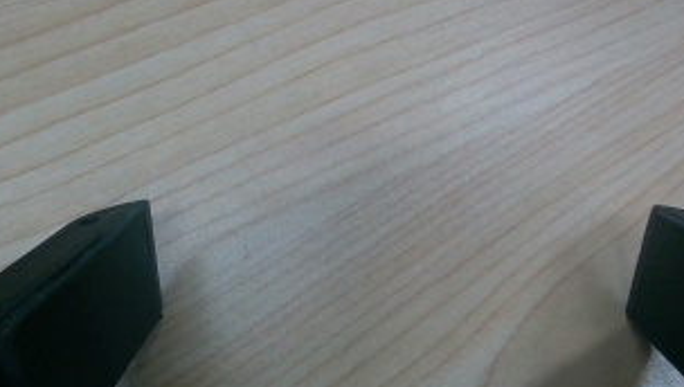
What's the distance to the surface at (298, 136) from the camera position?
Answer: 12 cm
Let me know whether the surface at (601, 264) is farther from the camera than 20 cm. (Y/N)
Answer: N
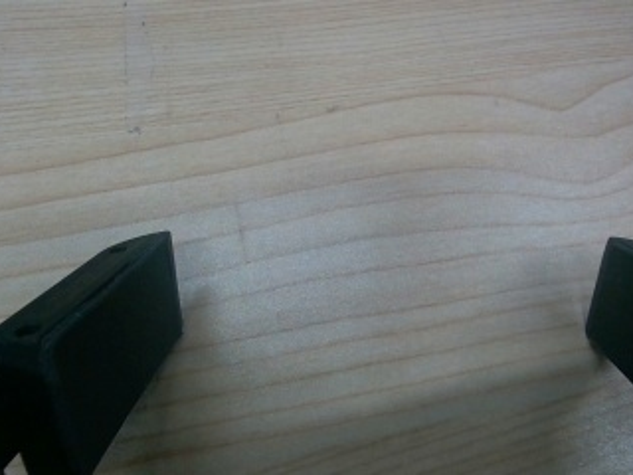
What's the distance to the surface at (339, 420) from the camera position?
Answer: 9 cm
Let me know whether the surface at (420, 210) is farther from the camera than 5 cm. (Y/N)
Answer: Y
